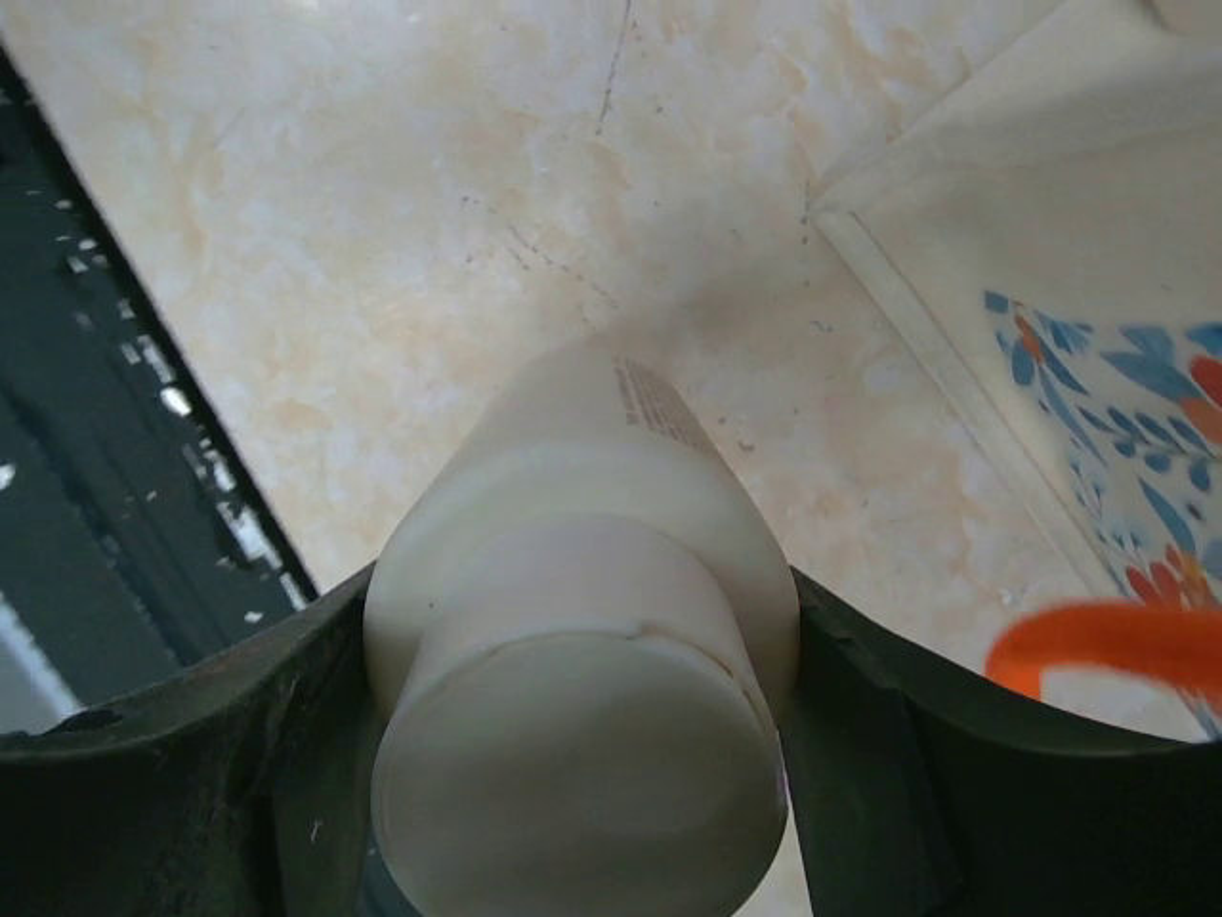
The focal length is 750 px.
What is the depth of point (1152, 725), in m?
0.32
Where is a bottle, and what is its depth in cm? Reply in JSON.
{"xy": [583, 606], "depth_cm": 8.7}
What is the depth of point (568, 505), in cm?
11.1
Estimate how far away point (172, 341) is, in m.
0.29
